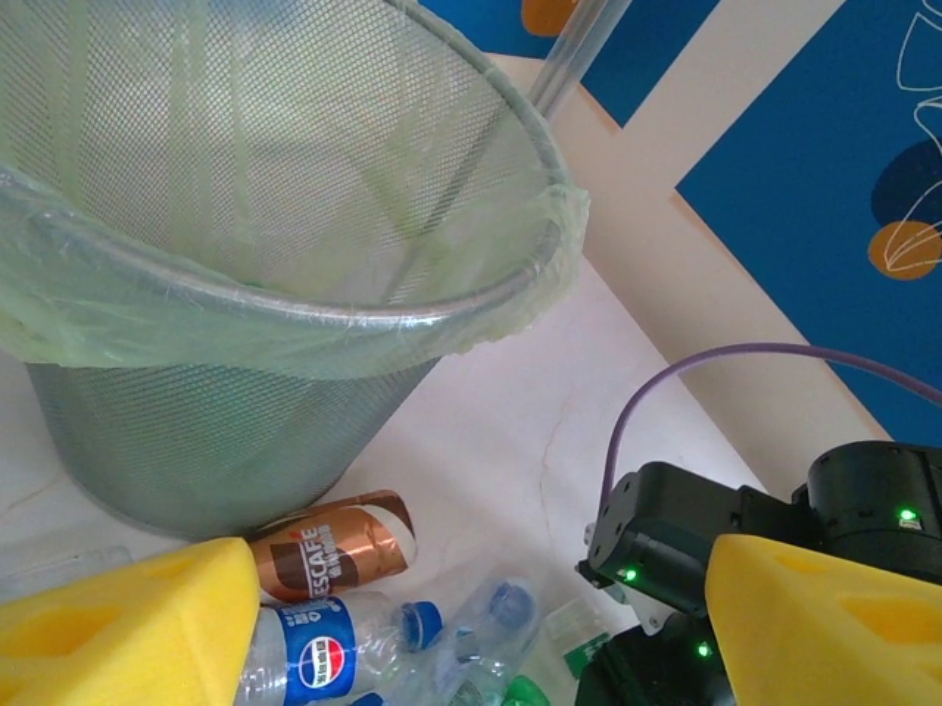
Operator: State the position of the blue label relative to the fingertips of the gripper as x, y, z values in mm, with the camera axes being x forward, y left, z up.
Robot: 239, 90, -124
